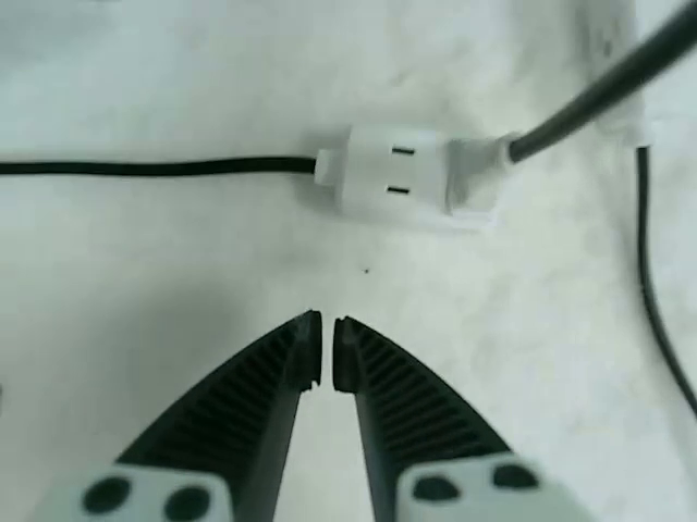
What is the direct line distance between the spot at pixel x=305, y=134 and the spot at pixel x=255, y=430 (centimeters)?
About 10.1 centimeters.
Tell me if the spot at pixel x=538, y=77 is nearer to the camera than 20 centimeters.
Yep.
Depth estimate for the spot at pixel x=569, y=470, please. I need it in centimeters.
Roughly 15.9 centimeters from the viewpoint.
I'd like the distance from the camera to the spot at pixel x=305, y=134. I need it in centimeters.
Estimated at 16.1 centimeters.
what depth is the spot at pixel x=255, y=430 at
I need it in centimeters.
I'd estimate 9.1 centimeters.
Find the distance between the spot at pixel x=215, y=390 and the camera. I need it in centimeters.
10.2 centimeters from the camera.
